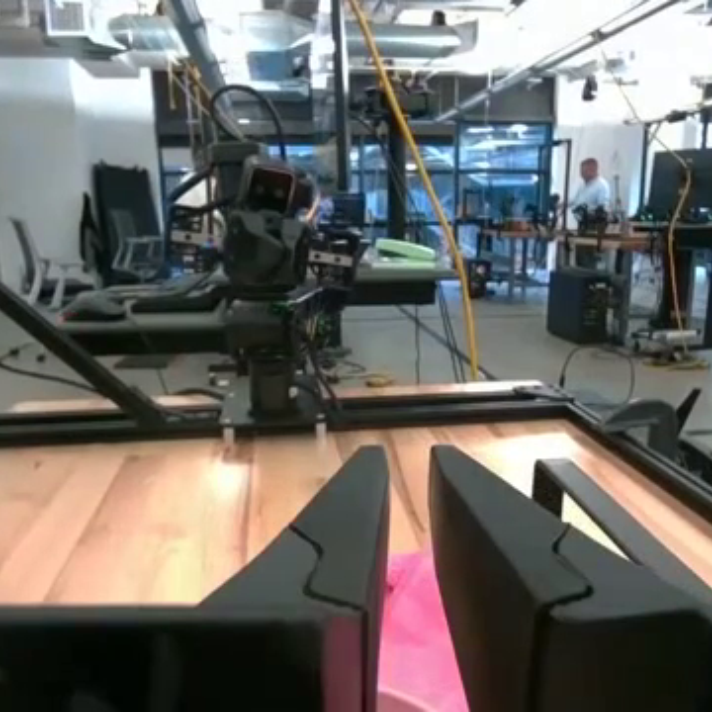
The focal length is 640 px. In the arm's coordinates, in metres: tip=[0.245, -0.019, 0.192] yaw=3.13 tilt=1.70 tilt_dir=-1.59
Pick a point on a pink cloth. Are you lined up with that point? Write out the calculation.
Pink cloth: pixel (414, 633)
Spot straight below the gripper: below the image
Offset right in the image ~ 0.026 m
Offset up in the image ~ 0.244 m
Image right, in the arm's axes = (cos(yaw), sin(yaw)) = (cos(3.13), sin(3.13)) = (-1.000, 0.012)
Image up, in the arm's axes = (-sin(yaw), cos(yaw)) = (-0.012, -1.000)
Move = offset right * image right + offset up * image up = 0.026 * (-1.000, 0.012) + 0.244 * (-0.012, -1.000) = (-0.029, -0.244) m
Goal = tip + move = (0.245, -0.019) + (-0.029, -0.244) = (0.216, -0.263) m
Length of the move = sqrt((-0.029)**2 + (-0.244)**2) = 0.246 m
Lined up (within 0.02 m)? 0.246 >= 0.02, so no
